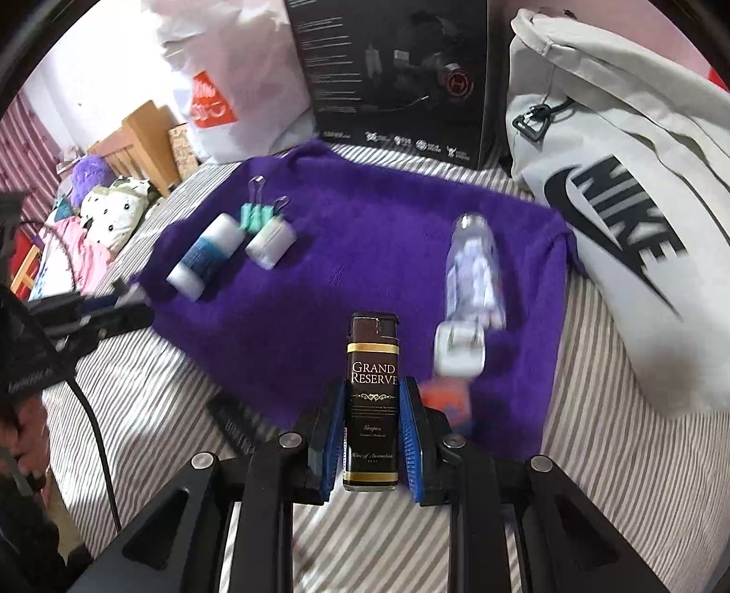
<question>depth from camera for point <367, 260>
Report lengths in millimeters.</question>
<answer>approximately 222 millimeters</answer>
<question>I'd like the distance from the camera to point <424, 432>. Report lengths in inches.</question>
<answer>approximately 3.2 inches</answer>
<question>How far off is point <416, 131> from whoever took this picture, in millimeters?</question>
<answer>approximately 273 millimeters</answer>
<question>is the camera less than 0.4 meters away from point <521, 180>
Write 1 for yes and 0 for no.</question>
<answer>1</answer>
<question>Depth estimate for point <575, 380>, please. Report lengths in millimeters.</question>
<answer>approximately 151 millimeters</answer>
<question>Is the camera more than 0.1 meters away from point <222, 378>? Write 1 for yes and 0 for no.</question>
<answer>1</answer>
